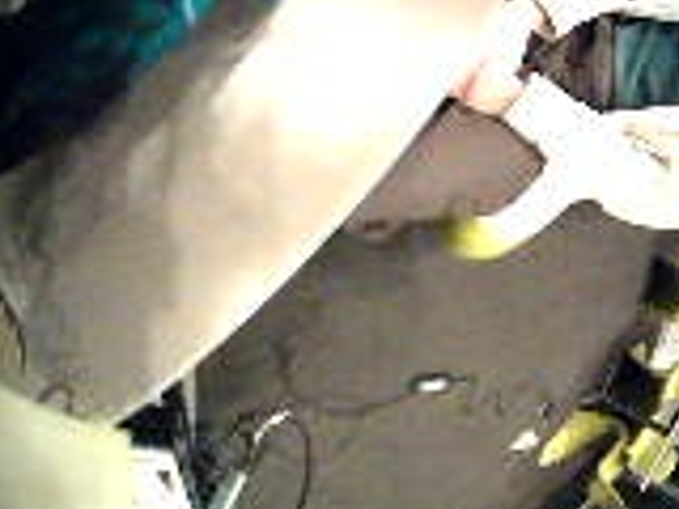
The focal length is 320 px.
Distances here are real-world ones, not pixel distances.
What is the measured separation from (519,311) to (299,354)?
3.126 ft

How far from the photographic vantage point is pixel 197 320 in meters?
0.153

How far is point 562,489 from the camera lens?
2236 mm

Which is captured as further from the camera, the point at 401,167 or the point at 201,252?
the point at 401,167

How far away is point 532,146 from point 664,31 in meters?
0.316

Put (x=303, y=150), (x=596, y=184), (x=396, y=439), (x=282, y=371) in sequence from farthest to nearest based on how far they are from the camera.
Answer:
(x=396, y=439), (x=282, y=371), (x=596, y=184), (x=303, y=150)

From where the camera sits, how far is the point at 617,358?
180.6 cm

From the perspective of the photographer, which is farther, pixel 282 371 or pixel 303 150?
pixel 282 371

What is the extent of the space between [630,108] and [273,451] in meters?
1.457

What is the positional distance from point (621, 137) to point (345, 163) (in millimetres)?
441

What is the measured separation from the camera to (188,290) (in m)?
0.149

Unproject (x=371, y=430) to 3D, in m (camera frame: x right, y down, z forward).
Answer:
(0.083, 0.705, 1.233)

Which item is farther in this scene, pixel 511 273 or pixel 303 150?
pixel 511 273

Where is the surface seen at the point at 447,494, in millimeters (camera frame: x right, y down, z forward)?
(481, 1399, 1552)

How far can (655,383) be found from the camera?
166.4 centimetres

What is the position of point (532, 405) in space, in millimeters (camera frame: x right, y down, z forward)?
(1029, 930, 1547)

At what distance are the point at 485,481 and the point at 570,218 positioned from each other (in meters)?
1.696

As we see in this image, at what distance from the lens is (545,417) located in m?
1.651

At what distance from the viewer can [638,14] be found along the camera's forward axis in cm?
26.0

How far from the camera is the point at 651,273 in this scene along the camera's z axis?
165.6 cm

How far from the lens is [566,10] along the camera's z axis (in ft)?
0.935

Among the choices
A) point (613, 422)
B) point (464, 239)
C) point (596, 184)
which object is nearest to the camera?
point (596, 184)

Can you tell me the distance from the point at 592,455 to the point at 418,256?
116.01 inches
